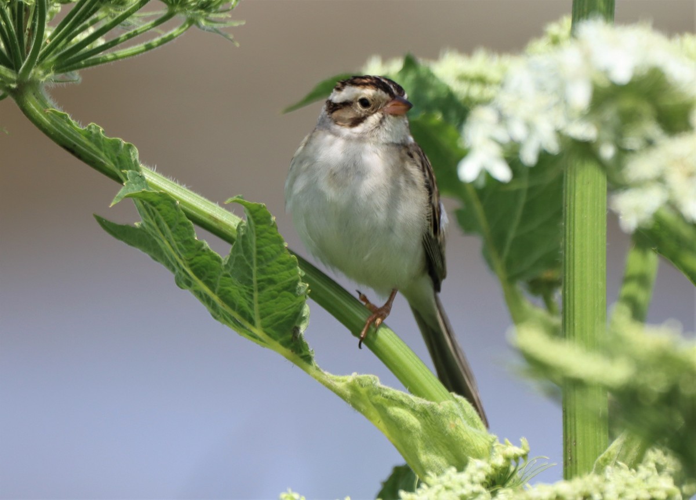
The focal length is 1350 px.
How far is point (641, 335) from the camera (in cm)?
18.9
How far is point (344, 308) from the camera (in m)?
0.277
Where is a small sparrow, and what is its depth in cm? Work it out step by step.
Position in the image: (377, 212)
Endpoints: (333, 93), (486, 424)
Size in the image = sqrt((486 - 333)^2 + (424 - 93)^2) = 365 px
Actual size ≈ 11.6 cm
Distance = focal length * actual size / size in the image = 1350 * 11.6 / 365 = 42.9 cm
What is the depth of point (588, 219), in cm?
23.7
